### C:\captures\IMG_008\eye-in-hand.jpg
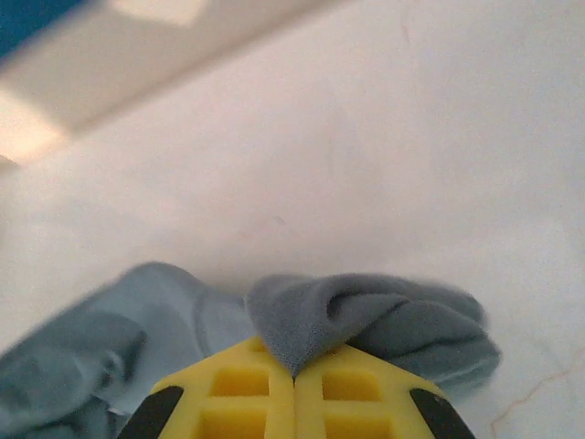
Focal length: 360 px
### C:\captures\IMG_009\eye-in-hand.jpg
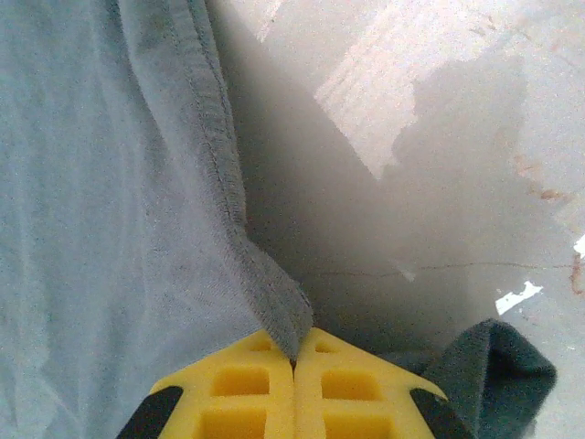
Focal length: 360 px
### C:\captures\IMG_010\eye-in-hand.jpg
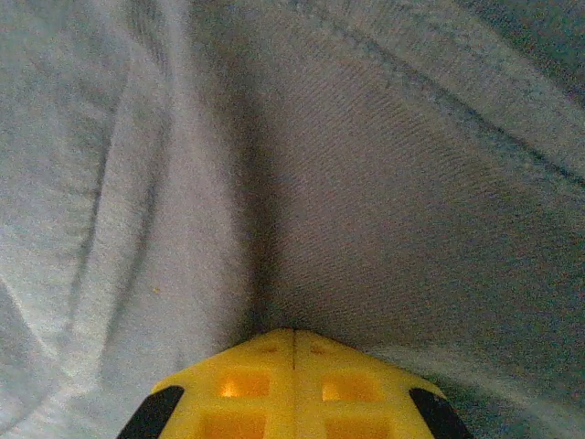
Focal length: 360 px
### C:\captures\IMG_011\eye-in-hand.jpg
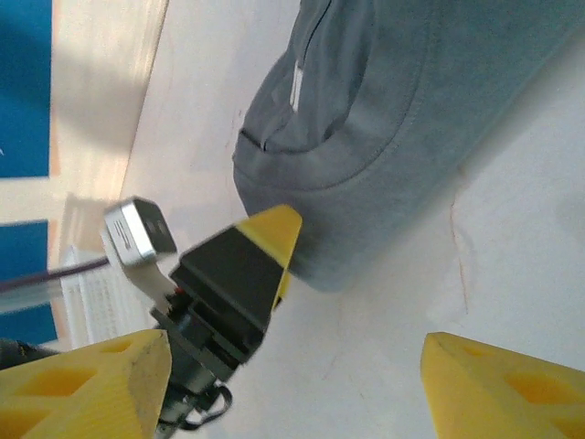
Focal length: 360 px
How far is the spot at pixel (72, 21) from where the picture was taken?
About 43.2 centimeters from the camera.
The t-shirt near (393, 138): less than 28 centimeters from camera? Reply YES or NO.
YES
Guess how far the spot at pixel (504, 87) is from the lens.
The depth is 16.3 centimeters.
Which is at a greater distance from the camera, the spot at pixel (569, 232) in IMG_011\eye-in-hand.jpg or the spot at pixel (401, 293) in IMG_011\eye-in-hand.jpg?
That's the spot at pixel (401, 293) in IMG_011\eye-in-hand.jpg.
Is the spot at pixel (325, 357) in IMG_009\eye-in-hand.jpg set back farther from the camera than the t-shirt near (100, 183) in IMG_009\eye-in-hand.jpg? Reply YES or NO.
NO
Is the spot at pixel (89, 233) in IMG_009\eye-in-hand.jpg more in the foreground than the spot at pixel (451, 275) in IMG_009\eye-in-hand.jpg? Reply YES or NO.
NO
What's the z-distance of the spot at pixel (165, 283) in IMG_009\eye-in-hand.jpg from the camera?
About 15.2 centimeters.
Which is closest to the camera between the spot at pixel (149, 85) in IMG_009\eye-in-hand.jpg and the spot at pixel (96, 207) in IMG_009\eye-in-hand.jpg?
The closer one is the spot at pixel (149, 85) in IMG_009\eye-in-hand.jpg.
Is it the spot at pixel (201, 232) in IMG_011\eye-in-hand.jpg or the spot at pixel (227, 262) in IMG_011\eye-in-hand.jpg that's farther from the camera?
I'd go with the spot at pixel (201, 232) in IMG_011\eye-in-hand.jpg.
